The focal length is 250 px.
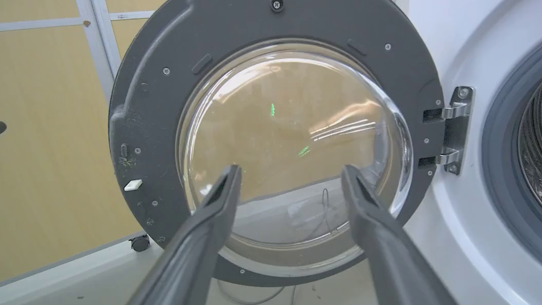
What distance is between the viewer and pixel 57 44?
26.36 inches

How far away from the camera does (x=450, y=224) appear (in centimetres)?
41.4

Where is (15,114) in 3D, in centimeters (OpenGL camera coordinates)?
(-67.1, 10.0, -67.2)

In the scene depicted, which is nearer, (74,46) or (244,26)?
(244,26)

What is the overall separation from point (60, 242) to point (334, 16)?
40.84 inches

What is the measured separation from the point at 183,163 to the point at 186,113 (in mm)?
66

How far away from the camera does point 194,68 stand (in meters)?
0.300

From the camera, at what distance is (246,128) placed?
31.5 centimetres

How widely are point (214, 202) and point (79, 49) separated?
32.87 inches

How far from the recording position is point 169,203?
356 millimetres

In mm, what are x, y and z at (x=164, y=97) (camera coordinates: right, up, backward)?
(-126, 66, -310)

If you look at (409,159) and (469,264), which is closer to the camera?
(409,159)

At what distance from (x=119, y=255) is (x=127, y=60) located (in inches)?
35.43

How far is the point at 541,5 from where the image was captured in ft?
0.833

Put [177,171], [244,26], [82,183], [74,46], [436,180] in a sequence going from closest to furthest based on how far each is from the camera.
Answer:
[244,26], [177,171], [436,180], [74,46], [82,183]

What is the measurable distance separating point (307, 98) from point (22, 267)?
3.478 ft

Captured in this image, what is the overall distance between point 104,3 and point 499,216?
982 millimetres

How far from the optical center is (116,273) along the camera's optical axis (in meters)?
0.873

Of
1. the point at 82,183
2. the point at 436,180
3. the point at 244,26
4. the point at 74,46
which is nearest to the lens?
the point at 244,26

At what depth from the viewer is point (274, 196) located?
0.333m

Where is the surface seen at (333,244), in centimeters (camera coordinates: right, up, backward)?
(9.0, -13.2, -34.9)

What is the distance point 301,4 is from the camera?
0.287 meters

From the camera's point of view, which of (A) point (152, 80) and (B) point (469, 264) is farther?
(B) point (469, 264)
